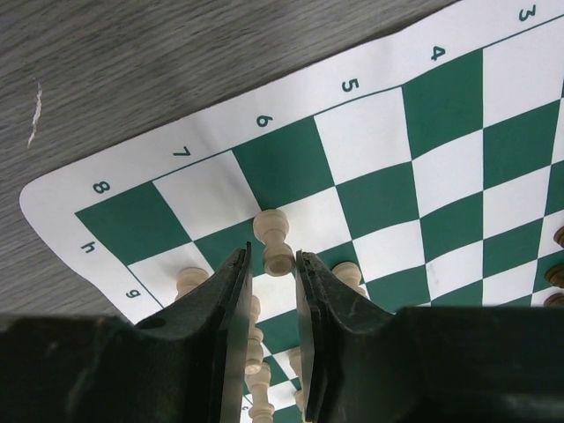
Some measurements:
What's the camera's distance to the board located at <379, 132>? Roughly is fine. Tell me briefly.
Answer:
It's 152 millimeters away.
Which of the two, point <430, 212> or point <53, 85>, is further from the camera? Tell me briefly.
Answer:
Point <430, 212> lies farther out.
In this picture, how far from the camera is point <492, 173>? Roughly is fine. Tell me briefly.
Answer:
That's 175 millimeters.
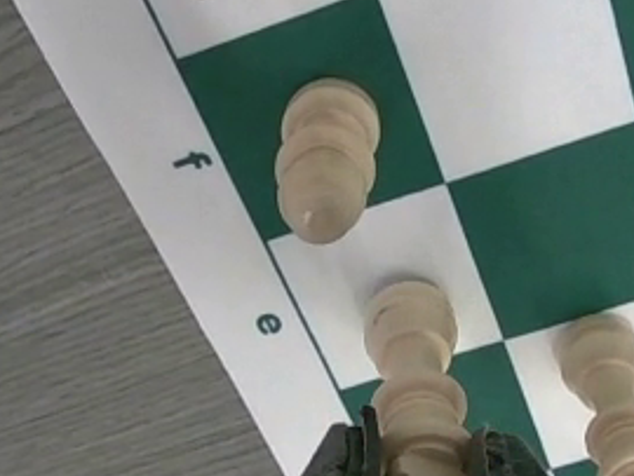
What's the camera's distance to point <146, 418>? Roughly is fine. Tell me briefly.
Answer:
It's 203 millimeters away.
Which of the two, point <494, 362> or point <336, 41>, is further from the camera? Tell me briefly.
Answer:
Point <494, 362> lies farther out.
In this picture, how far from the camera is the board located at <567, 228>? Roughly is fine. Tell me briefly.
Answer:
That's 174 millimeters.
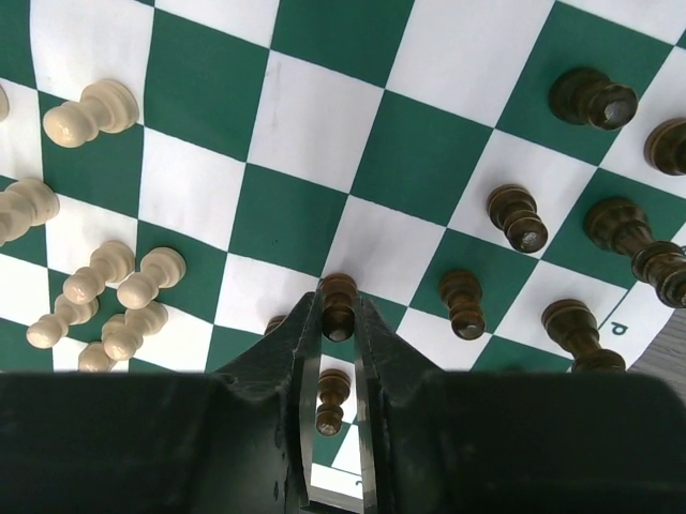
What's the camera's distance to the dark brown pawn located at <340, 305>? Roughly is fine. Tell me briefly.
Answer:
It's 146 millimeters away.
Which of the two, the board located at <323, 119> or point <283, 260>, is further from the camera? Tell me briefly.
Answer:
Point <283, 260> lies farther out.
In this picture, how far from the camera is point <131, 46>? Roughly is fine. Tell me briefly.
Answer:
That's 131 millimeters.
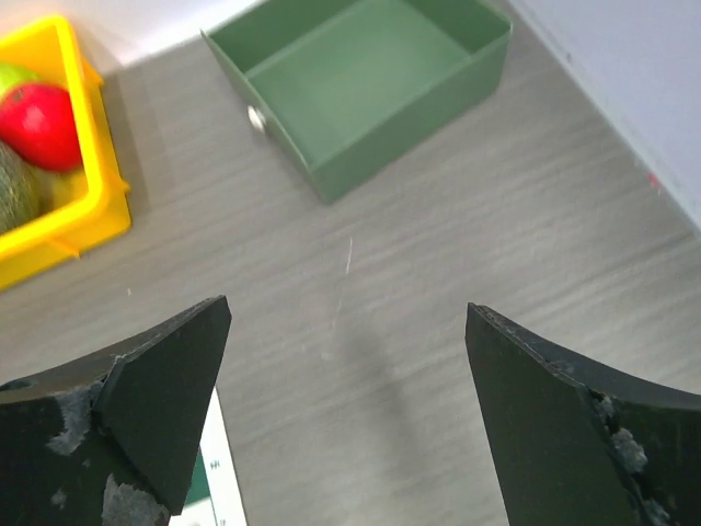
What's the camera's distance to the board located at <225, 482>? Roughly is fine. Tell me briefly.
Answer:
It's 294 millimeters away.
Which of the two, point <353, 340> or point <347, 27>, is further from the camera? Tell me briefly.
Answer:
Point <347, 27> lies farther out.
In this picture, how far from the camera is point <76, 488>? Roughly is fine. Tell me briefly.
Answer:
That's 71 millimeters.
